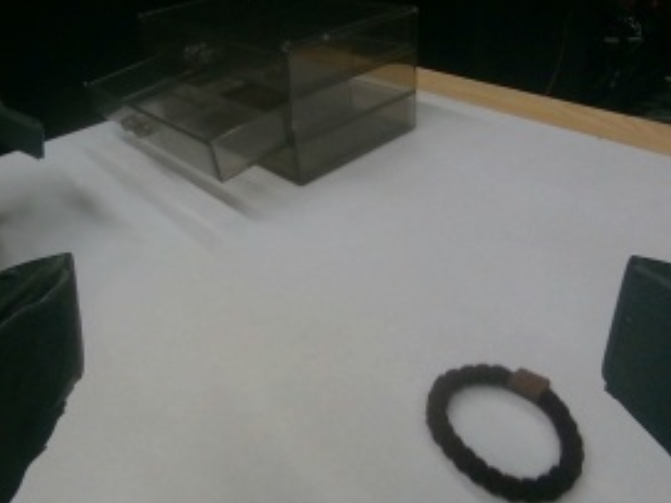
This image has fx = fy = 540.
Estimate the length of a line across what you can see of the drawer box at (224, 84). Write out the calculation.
Real span ~ 29.8 cm
Endpoints: (92, 80), (417, 90)
Span in pixels = sqrt((417 - 92)**2 + (90 - 80)**2) = 325 px
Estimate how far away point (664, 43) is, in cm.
167.2
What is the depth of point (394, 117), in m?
0.45
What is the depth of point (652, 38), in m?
1.64
